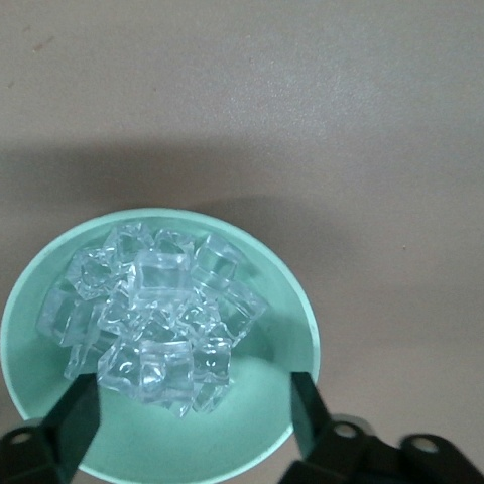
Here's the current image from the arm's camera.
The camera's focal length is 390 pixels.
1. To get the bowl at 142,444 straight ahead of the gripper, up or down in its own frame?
The gripper should go down.
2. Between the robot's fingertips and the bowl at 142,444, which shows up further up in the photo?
In the photo, the robot's fingertips appear further up.
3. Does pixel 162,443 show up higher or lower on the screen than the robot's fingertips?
Pixel 162,443 is lower in the frame.
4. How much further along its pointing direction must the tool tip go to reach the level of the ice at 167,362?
Looks like 3.1 cm.
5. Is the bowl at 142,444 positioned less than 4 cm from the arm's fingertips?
no
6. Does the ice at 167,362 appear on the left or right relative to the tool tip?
Pretty sure it's left.
